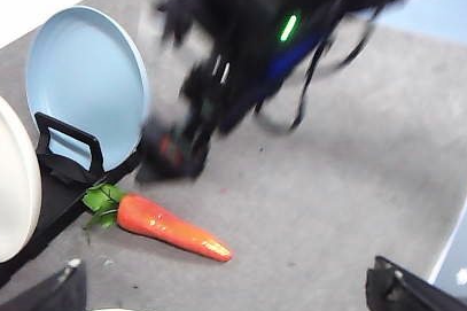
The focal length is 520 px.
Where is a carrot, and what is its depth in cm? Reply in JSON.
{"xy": [140, 215], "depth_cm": 57.6}
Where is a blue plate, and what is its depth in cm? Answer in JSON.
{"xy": [86, 72], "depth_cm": 63.7}
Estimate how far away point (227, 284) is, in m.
0.543
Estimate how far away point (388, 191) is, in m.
0.623
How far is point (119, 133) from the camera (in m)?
0.627
